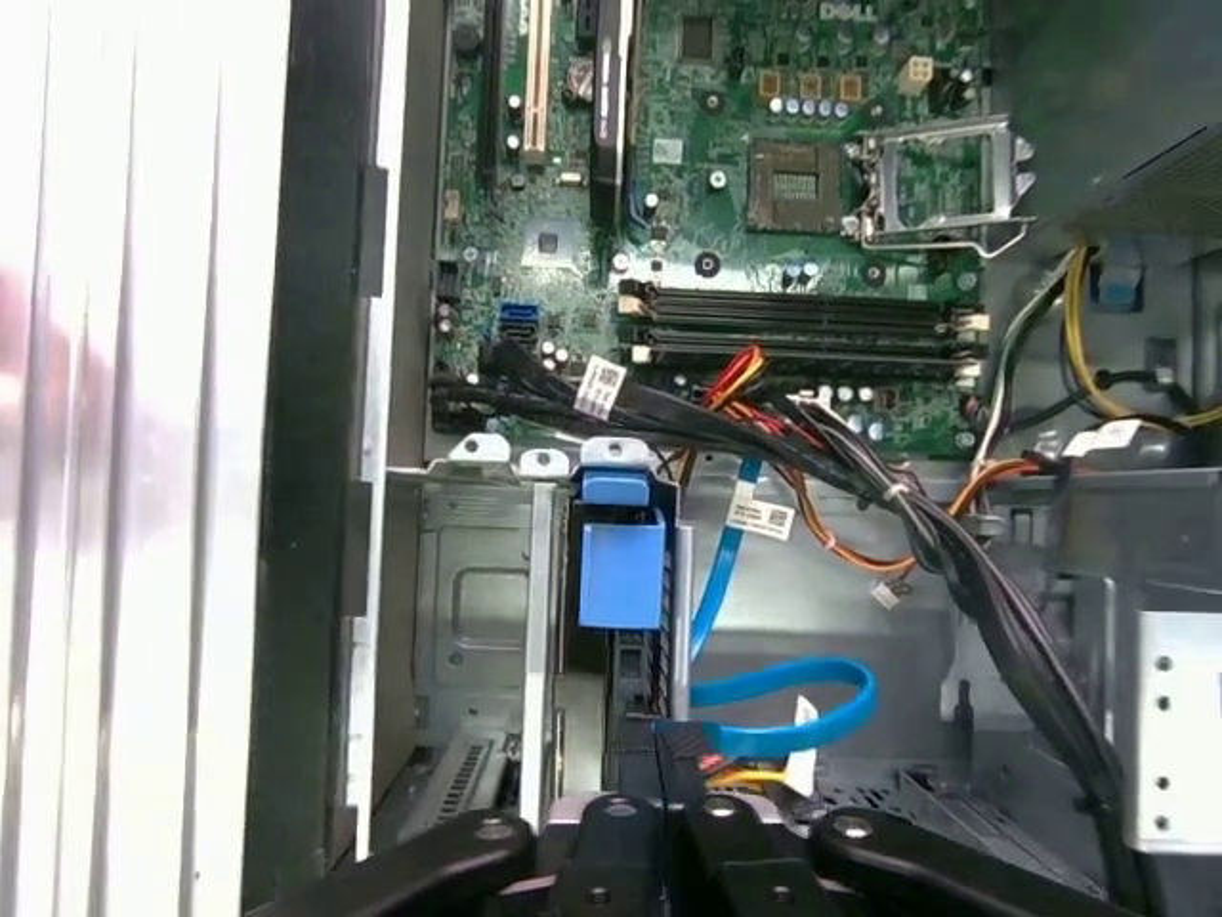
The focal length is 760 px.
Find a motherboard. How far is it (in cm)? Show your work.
Pixel: (684, 182)
Opposite edges: (439, 194), (978, 230)
Apparent size = sqrt((978 - 439)^2 + (230 - 194)^2) = 540 px
Real size: about 23.5 cm
Depth = focal length * real size / apparent size = 760 * 23.5 / 540 = 33.1 cm
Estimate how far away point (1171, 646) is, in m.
0.19
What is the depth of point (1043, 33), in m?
0.31
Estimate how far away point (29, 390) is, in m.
0.35
